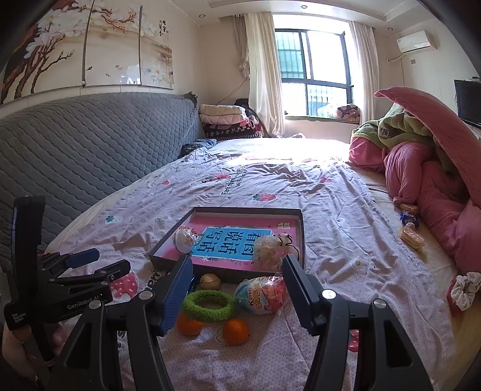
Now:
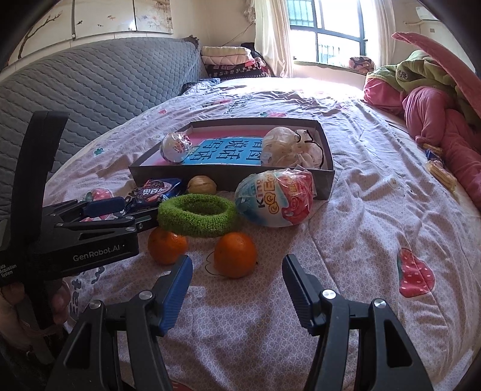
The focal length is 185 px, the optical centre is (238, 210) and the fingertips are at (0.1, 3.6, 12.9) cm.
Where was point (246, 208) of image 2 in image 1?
[242, 305]
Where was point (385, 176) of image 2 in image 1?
[352, 258]
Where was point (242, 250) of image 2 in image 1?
[240, 330]
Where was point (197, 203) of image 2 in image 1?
[207, 296]
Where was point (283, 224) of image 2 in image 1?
[266, 312]
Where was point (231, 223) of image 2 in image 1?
[232, 313]
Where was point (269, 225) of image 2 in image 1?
[256, 313]
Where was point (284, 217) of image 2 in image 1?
[266, 310]
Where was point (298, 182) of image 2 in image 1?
[275, 289]
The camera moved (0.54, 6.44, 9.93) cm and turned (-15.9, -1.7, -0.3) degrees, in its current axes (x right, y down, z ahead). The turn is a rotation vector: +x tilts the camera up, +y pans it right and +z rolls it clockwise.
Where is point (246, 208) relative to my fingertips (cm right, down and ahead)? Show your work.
In image 1: (242, 305)
Lens distortion: too large to triangulate
Depth: about 16.3 cm
Right of the camera = (x - centre x) * depth / focal length = (246 - 238) * 16.3 / 185 = 0.7 cm
Down from the camera = (y - centre y) * depth / focal length = (208 - 210) * 16.3 / 185 = -0.2 cm
Offset = (right, down, depth) - fingertips = (0.7, -0.2, 16.3) - (0.1, 3.6, 12.9) = (0.6, -3.8, 3.4) cm
If I closed now, would that point be between the fingertips? no
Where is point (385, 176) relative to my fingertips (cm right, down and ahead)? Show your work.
In image 1: (352, 258)
Lens distortion: too large to triangulate
Depth: about 22.2 cm
Right of the camera: about 23.4 cm
Down from the camera: about -5.5 cm
Offset = (right, down, depth) - fingertips = (23.4, -5.5, 22.2) - (0.1, 3.6, 12.9) = (23.3, -9.1, 9.3) cm
If I closed now, would that point be between the fingertips? no
